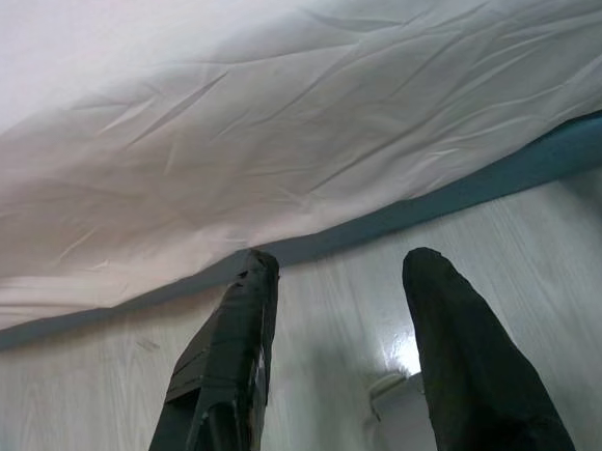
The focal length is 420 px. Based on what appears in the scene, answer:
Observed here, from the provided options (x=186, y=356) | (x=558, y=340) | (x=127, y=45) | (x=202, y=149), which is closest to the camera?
(x=186, y=356)

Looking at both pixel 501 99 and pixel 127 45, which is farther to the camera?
pixel 501 99

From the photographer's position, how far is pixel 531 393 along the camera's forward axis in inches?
2.50

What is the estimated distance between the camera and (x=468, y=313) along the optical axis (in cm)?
7.7

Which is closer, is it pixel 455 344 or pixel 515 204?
pixel 455 344

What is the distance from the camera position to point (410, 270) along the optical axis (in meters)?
0.102

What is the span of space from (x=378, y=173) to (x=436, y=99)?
8.0 centimetres

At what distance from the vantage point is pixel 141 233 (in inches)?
13.98

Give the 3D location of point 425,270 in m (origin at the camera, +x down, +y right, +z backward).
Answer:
(0.010, 0.028, -0.095)

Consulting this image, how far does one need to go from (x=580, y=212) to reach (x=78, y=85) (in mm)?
580

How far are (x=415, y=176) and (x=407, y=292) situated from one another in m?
0.273

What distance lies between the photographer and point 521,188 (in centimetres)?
54.5

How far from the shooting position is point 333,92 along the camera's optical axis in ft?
0.857

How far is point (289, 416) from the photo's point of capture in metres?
0.564

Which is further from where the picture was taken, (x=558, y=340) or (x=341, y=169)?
(x=558, y=340)

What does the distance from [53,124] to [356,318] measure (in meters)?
0.440

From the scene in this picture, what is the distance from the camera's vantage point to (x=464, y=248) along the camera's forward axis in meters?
0.568

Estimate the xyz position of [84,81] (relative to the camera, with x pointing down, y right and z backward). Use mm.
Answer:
(-82, -123, -238)

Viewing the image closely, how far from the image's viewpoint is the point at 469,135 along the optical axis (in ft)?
1.086

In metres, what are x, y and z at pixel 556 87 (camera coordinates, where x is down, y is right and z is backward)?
(-0.099, 0.183, -0.303)

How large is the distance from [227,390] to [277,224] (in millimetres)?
321

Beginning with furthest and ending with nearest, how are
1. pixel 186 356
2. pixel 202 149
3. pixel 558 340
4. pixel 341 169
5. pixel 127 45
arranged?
pixel 558 340 → pixel 341 169 → pixel 202 149 → pixel 127 45 → pixel 186 356
